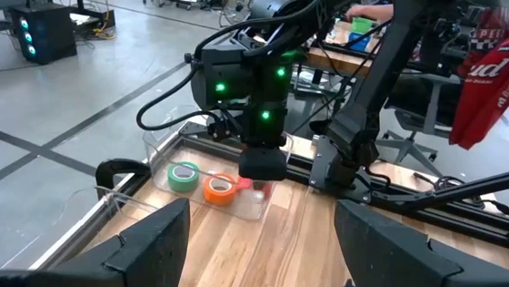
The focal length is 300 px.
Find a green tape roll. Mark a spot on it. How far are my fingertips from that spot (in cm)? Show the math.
Where the fingertips would meet: pixel (264, 218), depth ≈ 11.0 cm
Green tape roll: pixel (184, 177), depth ≈ 58.8 cm
Forward = object depth - fingertip depth = 58.8 - 11.0 = 47.8 cm
Right of the fingertips ≈ -11.7 cm
Down from the fingertips ≈ 0.1 cm
Distance = √(forward² + right² + down²) = √(47.8² + (-11.7)² + 0.1²) = 49.2 cm
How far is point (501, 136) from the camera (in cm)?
288.1
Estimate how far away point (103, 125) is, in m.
2.312
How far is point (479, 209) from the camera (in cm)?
62.8
